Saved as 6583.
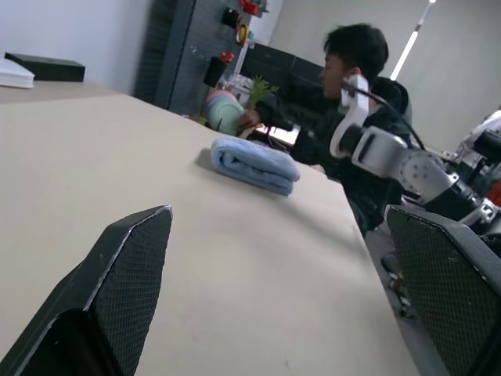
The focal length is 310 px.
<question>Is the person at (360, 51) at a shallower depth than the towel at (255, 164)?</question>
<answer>no</answer>
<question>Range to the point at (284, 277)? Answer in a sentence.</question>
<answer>The photo places the point at (284, 277) at a depth of 30.5 centimetres.</answer>
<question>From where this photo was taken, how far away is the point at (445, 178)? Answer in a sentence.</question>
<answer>The photo places the point at (445, 178) at a depth of 38.2 centimetres.</answer>
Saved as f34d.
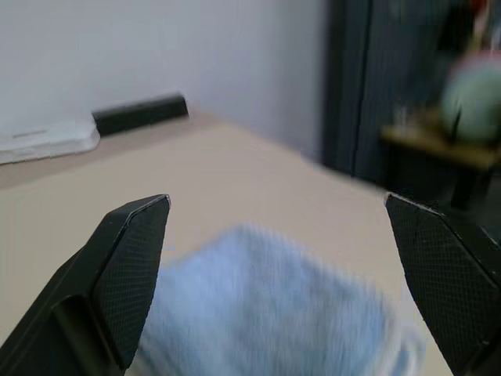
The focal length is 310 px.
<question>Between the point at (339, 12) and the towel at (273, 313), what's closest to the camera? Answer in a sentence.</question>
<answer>Of the point at (339, 12) and the towel at (273, 313), the one in front from the camera's view is the towel at (273, 313).</answer>
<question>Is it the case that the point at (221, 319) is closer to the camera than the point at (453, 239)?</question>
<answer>no</answer>
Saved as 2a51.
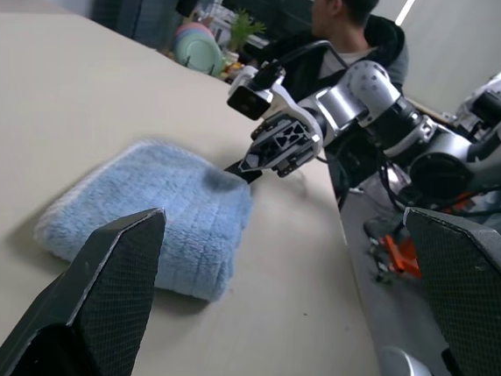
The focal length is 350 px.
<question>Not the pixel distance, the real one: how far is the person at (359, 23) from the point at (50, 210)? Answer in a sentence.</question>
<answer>The direct distance between the person at (359, 23) and the point at (50, 210) works out to 96.0 centimetres.</answer>
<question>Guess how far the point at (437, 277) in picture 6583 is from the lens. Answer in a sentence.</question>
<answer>The point at (437, 277) in picture 6583 sits 7.5 centimetres from the camera.</answer>
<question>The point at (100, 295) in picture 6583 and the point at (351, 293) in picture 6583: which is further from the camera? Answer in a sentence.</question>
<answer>For the point at (100, 295) in picture 6583 versus the point at (351, 293) in picture 6583, the deeper object is the point at (351, 293) in picture 6583.</answer>
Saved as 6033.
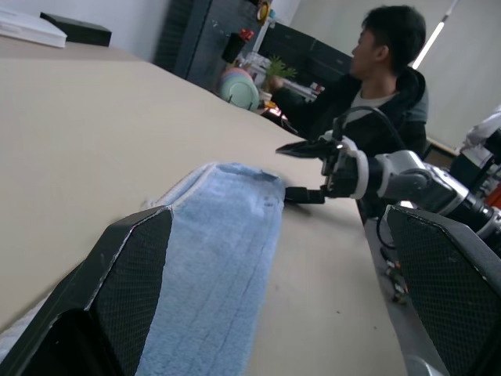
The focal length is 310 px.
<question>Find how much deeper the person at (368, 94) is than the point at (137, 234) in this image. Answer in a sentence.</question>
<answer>Behind the point at (137, 234), at a greater camera distance, sits the person at (368, 94), by 87.0 centimetres.</answer>
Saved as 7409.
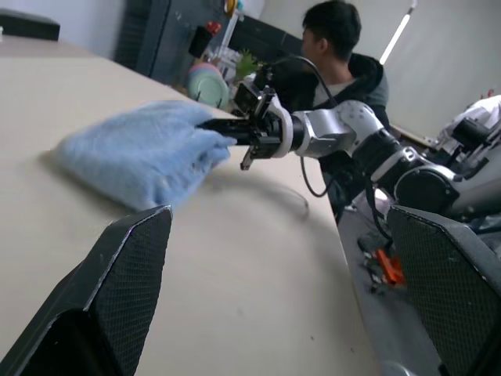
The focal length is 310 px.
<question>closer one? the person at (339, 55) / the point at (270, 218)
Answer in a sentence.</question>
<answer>Between the person at (339, 55) and the point at (270, 218), the one closer to the camera is the point at (270, 218).</answer>
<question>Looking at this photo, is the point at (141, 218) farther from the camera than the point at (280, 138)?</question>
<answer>no</answer>
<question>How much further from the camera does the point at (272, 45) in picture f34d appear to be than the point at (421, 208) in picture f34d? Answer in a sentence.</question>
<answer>Relative to the point at (421, 208) in picture f34d, the point at (272, 45) in picture f34d is further back by 73.3 centimetres.</answer>
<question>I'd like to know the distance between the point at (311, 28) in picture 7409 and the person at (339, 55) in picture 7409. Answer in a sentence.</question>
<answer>The distance from the point at (311, 28) in picture 7409 to the person at (339, 55) in picture 7409 is 12.3 centimetres.</answer>
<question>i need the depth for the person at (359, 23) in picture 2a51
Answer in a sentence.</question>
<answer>The z-distance from the camera to the person at (359, 23) in picture 2a51 is 93.7 centimetres.</answer>
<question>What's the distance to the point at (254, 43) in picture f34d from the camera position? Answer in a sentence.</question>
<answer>Judging by eye, the point at (254, 43) in picture f34d is 78.6 centimetres from the camera.</answer>
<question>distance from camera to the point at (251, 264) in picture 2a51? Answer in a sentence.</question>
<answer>The camera sees the point at (251, 264) in picture 2a51 at a depth of 28.1 centimetres.</answer>
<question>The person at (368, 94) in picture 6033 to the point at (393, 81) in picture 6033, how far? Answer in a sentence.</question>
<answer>The distance of the person at (368, 94) in picture 6033 from the point at (393, 81) in picture 6033 is about 7.7 centimetres.</answer>
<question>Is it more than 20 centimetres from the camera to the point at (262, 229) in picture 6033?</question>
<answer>yes</answer>
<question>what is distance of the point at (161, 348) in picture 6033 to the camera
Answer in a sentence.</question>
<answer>The camera depth at the point at (161, 348) in picture 6033 is 16.4 centimetres.</answer>
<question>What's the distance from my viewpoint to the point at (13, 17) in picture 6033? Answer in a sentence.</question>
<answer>The point at (13, 17) in picture 6033 sits 53.9 centimetres from the camera.</answer>
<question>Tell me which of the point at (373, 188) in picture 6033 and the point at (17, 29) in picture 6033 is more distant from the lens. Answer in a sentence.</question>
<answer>Given the point at (373, 188) in picture 6033 and the point at (17, 29) in picture 6033, the farther one from the lens is the point at (17, 29) in picture 6033.</answer>
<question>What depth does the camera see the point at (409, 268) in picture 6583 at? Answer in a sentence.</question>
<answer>The distance between the lens and the point at (409, 268) in picture 6583 is 8.7 centimetres.</answer>
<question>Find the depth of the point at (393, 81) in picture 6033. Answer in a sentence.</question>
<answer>The distance from the camera to the point at (393, 81) in picture 6033 is 91.2 centimetres.</answer>
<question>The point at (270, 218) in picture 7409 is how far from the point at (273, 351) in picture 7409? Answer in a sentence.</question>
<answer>The segment joining the point at (273, 351) in picture 7409 and the point at (270, 218) in picture 7409 has a length of 18.8 centimetres.</answer>
